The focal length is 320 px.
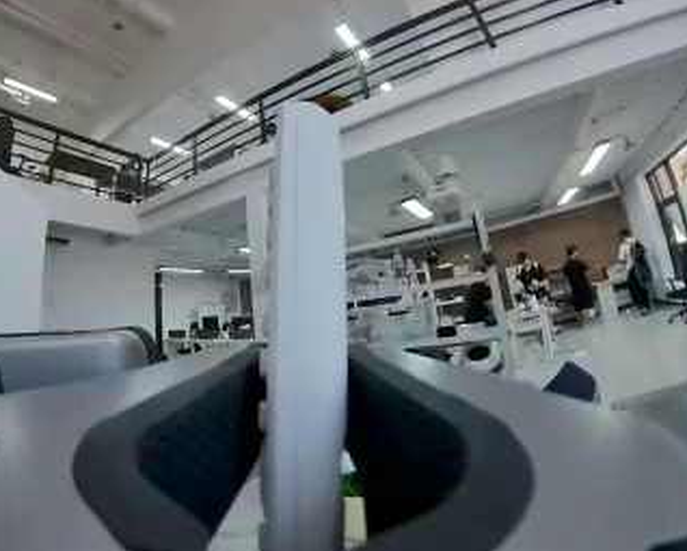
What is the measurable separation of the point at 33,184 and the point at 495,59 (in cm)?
533.6

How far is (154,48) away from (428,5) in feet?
17.021

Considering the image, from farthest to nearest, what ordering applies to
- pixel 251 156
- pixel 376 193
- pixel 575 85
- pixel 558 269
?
pixel 558 269, pixel 376 193, pixel 251 156, pixel 575 85

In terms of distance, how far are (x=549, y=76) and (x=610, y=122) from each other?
2083 millimetres

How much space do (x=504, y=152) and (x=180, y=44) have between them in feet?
18.127

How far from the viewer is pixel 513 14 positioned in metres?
2.282

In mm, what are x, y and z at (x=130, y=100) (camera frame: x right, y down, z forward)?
(-4259, -3298, 5013)

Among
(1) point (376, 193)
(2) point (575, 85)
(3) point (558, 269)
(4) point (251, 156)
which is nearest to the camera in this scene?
(2) point (575, 85)

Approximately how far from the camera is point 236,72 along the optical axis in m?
4.848

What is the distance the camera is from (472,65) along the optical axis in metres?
2.224

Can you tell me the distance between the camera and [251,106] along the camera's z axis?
3770mm

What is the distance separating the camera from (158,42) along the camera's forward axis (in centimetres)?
449.7

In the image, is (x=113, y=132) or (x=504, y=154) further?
(x=113, y=132)

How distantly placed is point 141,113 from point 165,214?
105.10 inches

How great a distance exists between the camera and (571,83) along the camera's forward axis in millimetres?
1969

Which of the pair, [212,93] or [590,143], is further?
[212,93]

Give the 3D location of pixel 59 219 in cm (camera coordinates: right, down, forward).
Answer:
(-369.9, -53.0, 333.4)

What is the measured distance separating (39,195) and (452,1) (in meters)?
5.519

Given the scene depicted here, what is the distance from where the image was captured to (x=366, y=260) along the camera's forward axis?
2.930 metres

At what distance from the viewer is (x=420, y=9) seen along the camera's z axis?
277.1 centimetres

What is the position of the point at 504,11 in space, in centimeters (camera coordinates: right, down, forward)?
(164.8, -240.2, 232.4)

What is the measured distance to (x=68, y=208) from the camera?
343.5cm
